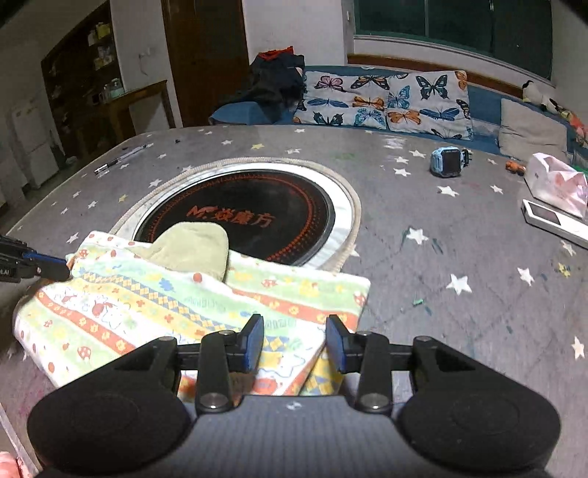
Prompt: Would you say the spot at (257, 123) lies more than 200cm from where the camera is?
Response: No

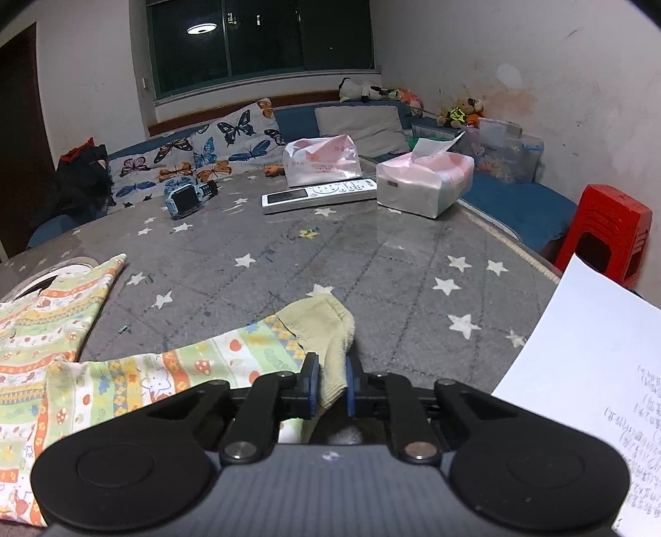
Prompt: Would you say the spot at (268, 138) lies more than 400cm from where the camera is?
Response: No

